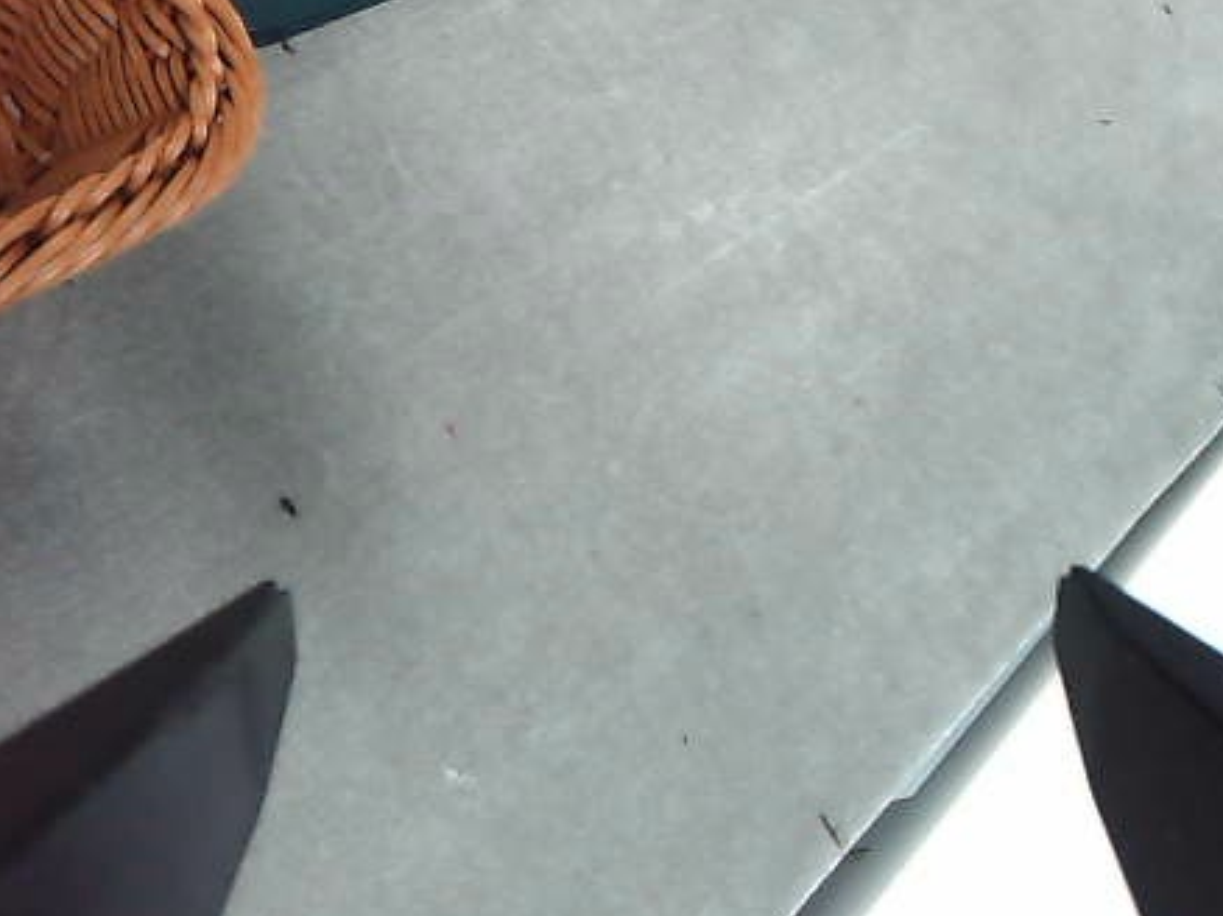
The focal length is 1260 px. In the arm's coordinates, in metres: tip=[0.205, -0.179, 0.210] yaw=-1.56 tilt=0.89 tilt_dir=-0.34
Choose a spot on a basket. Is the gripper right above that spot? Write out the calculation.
Basket: pixel (34, 74)
Going straight down, the gripper lands at: (357, 797)
Error right in the picture ≈ -0.091 m
Error up in the picture ≈ 0.146 m
Picture right, in the arm's axes = (cos(yaw), sin(yaw)) = (cos(-1.56), sin(-1.56)) = (0.011, -1.000)
Picture up, in the arm's axes = (-sin(yaw), cos(yaw)) = (1.000, 0.011)
Move = error right · picture right + error up · picture up = -0.091 · (0.011, -1.000) + 0.146 · (1.000, 0.011) = (0.145, 0.093) m
Target = tip + move = (0.205, -0.179) + (0.145, 0.093) = (0.350, -0.086) m
Distance to move = √(0.145² + 0.093²) = 0.172 m
Lined up (within 0.02 m)? 0.172 ≥ 0.02, so no
